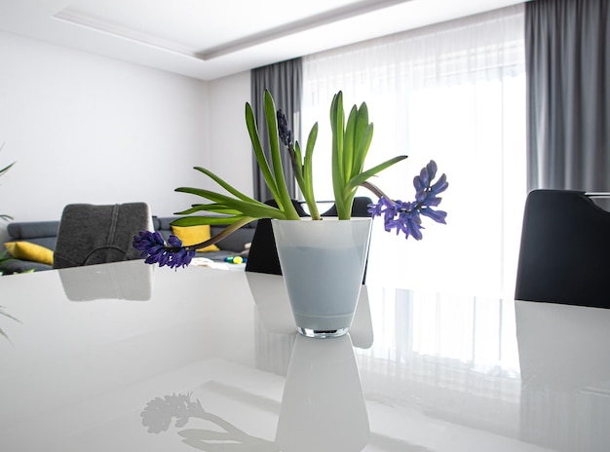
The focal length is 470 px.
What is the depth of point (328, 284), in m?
0.542
